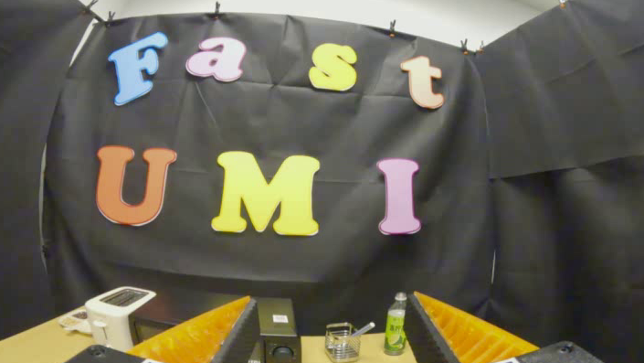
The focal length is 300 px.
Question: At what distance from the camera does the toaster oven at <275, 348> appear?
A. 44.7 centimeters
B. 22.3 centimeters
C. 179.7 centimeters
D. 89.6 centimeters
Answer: A

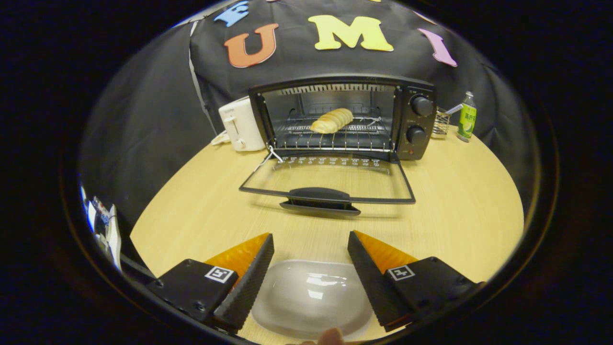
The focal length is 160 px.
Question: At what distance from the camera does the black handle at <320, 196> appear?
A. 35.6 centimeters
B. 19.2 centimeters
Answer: B

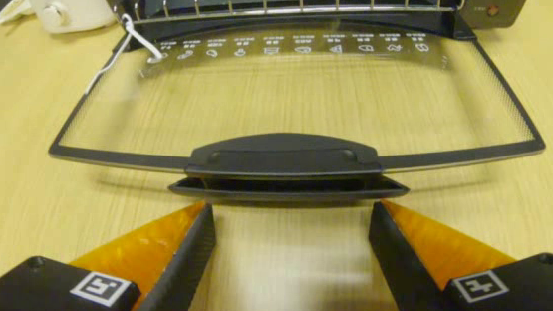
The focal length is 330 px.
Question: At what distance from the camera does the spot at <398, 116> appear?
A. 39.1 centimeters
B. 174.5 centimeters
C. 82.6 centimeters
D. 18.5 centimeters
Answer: D

